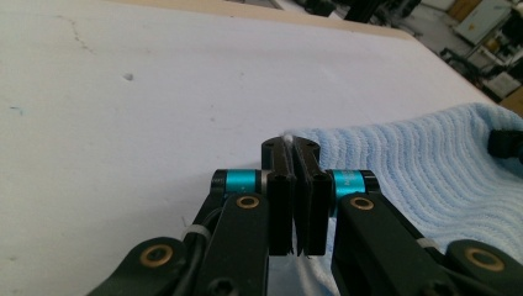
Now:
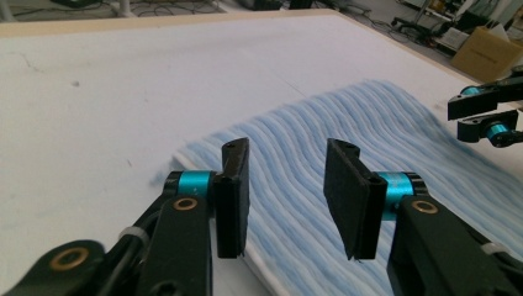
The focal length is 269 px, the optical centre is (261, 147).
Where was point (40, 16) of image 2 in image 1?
out of view
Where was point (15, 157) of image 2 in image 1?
[32, 183]
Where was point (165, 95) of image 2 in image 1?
[236, 116]
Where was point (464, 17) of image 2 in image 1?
[519, 65]
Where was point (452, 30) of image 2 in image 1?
[503, 75]
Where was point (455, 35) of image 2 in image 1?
[506, 81]
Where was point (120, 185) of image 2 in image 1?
hidden
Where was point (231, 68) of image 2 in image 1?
[312, 91]
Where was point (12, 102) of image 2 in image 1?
[46, 91]
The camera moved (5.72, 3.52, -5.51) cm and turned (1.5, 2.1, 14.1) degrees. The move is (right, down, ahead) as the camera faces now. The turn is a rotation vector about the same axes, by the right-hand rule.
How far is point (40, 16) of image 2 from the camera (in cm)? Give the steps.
Match in image 1: out of view, so can't triangulate
Estimated depth ≈ 155.6 cm
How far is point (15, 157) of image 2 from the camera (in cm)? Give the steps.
Match in image 1: (32, 183)
Lens distortion: small
Corrected for the turn = (32, 183) rotated by (-1.5, -2.1, -14.1) degrees = (30, 250)
Disparity in y = 250 - 157 = 93 px
Pixels from centre = 250 - 147 = 103 px
Depth = (focal length × move down - pixels from centre × move ahead) / disparity = (269 × 3.52 - 103 × (-5.51)) / 93 = (946.88 - (-567.53)) / 93 = 1514.41 / 93 = 16.3 cm
